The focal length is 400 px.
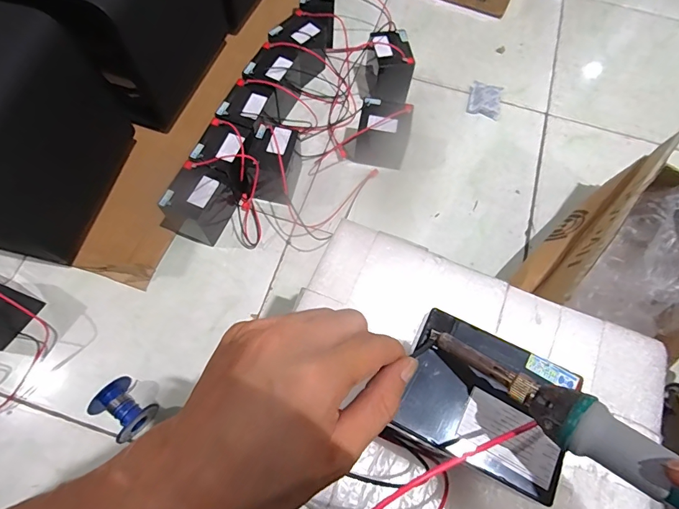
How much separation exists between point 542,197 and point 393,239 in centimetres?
51.4

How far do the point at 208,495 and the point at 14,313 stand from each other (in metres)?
0.62

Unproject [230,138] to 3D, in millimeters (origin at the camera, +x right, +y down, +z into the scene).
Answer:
(-178, -190, 661)

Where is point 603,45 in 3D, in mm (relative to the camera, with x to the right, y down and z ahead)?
(578, -460, 887)

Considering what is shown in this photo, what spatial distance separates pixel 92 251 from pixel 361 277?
1.798 feet

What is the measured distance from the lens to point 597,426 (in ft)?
0.52

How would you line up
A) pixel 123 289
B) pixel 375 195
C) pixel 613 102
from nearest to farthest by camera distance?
pixel 123 289 < pixel 375 195 < pixel 613 102

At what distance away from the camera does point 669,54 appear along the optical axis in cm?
88.8

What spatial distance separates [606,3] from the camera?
93.4cm

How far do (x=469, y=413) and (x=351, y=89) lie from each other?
0.74m

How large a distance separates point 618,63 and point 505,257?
21.58 inches

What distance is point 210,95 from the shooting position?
81.0cm

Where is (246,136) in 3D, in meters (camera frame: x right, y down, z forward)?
(-0.151, -0.194, 0.662)

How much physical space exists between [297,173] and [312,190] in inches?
1.72

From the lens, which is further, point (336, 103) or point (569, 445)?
point (336, 103)

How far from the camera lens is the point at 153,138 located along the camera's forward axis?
2.456 ft

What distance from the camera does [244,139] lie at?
0.66m

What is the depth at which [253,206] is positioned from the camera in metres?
0.71

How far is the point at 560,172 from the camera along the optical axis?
2.520 feet

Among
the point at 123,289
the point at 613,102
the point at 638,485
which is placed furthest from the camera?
the point at 613,102

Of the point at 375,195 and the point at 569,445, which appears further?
the point at 375,195

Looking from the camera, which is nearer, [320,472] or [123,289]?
[320,472]

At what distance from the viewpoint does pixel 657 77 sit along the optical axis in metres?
0.86
